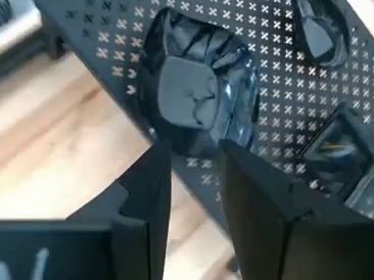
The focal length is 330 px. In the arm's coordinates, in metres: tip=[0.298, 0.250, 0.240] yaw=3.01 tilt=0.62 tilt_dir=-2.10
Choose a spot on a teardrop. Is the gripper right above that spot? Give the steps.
Teardrop: pixel (312, 14)
Going straight down, the gripper lands at: (113, 167)
Gap right in the image: about 0.134 m
Gap up in the image: about 0.115 m
Image right, in the arm's axes = (cos(yaw), sin(yaw)) = (cos(3.01), sin(3.01)) = (-0.991, 0.131)
Image up, in the arm's axes = (-sin(yaw), cos(yaw)) = (-0.131, -0.991)
Move = gap right * image right + gap up * image up = 0.134 * (-0.991, 0.131) + 0.115 * (-0.131, -0.991) = (-0.148, -0.096) m
New position = tip + move = (0.298, 0.250) + (-0.148, -0.096) = (0.150, 0.154) m
Length of the move = sqrt((-0.148)^2 + (-0.096)^2) = 0.176 m
Lined up (within 0.02 m)? 0.176 >= 0.02, so no
